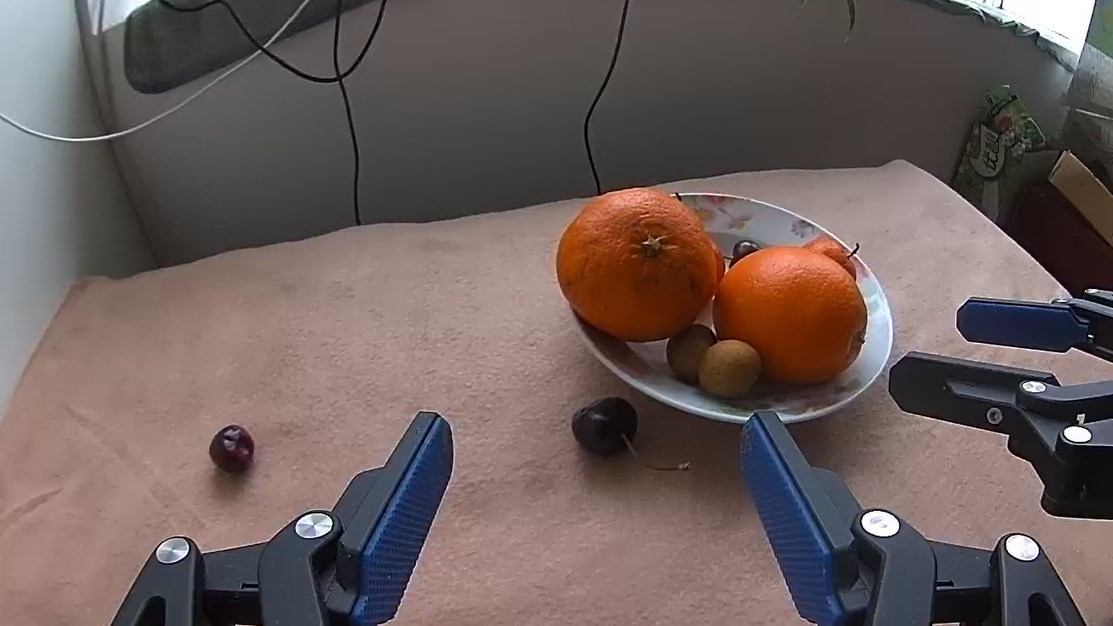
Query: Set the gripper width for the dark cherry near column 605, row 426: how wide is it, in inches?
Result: About 1.1 inches across.
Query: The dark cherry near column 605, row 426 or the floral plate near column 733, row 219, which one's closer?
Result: The dark cherry sits closer.
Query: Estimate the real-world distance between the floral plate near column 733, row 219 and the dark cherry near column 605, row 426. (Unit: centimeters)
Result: The distance is about 17.7 centimeters.
